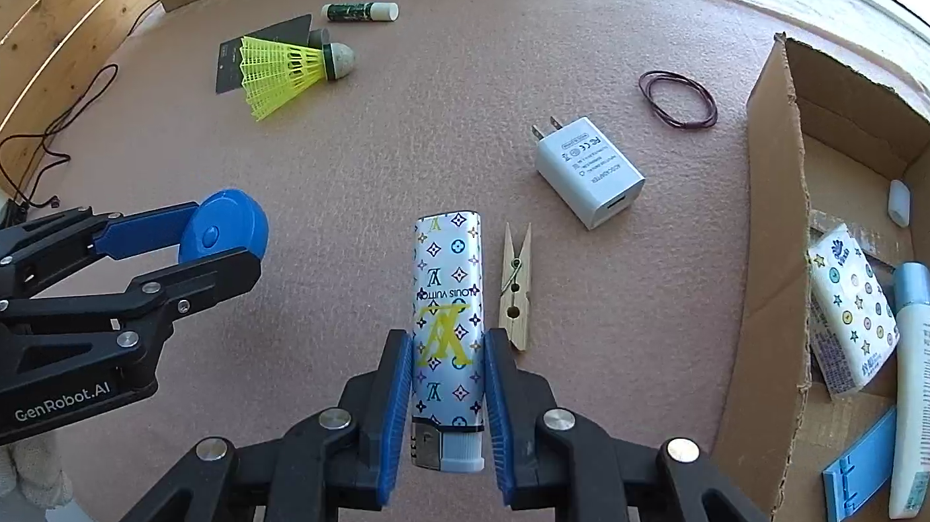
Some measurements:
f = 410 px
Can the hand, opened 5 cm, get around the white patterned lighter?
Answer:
Yes
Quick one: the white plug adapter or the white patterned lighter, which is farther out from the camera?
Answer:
The white plug adapter
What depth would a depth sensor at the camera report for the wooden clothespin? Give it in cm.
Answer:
18.0 cm
